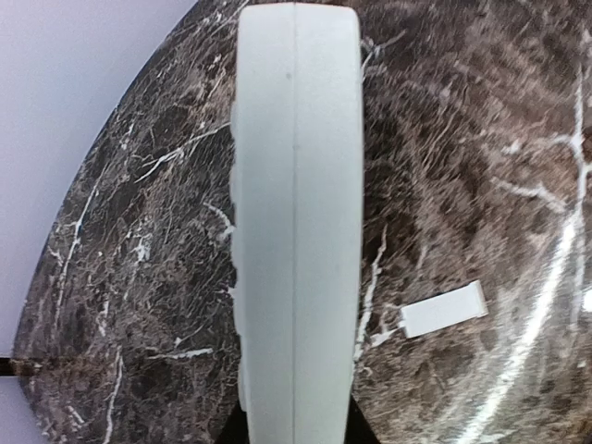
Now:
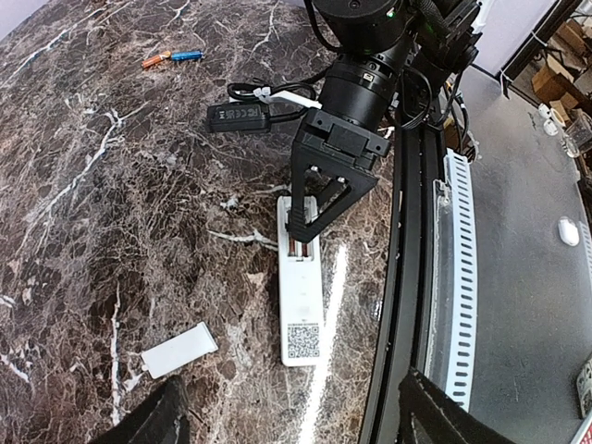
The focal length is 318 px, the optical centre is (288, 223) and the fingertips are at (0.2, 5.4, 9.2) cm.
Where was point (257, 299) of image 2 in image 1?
[536, 263]
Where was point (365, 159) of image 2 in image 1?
out of view
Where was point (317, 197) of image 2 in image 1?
out of view
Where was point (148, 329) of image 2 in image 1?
[414, 281]
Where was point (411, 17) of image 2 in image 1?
out of view
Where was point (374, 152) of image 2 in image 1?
out of view
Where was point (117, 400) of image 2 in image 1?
[358, 354]
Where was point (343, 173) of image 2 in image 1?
out of view
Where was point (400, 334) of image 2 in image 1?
out of view
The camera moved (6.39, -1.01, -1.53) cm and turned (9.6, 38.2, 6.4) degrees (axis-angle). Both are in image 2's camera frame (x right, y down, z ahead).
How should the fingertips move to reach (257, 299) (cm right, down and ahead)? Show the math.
In image 1: (536, 263)
Lens distortion: too large to triangulate
Depth by eye ≈ 27.3 cm
Right of the camera ≈ -2.7 cm
Down from the camera ≈ 6.7 cm
From the fingertips = (right, down, depth) - fingertips = (-2.7, 6.7, 27.3) - (0.2, 5.4, 9.2) = (-2.9, 1.3, 18.1) cm
Between the fingers? no
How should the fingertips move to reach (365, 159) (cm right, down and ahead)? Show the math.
In image 1: out of view, so can't triangulate
Depth by eye ≈ 22.1 cm
Right of the camera ≈ 5.6 cm
Down from the camera ≈ -4.6 cm
From the fingertips = (right, down, depth) - fingertips = (5.6, -4.6, 22.1) - (0.2, 5.4, 9.2) = (5.4, -10.0, 12.9) cm
Between the fingers? no
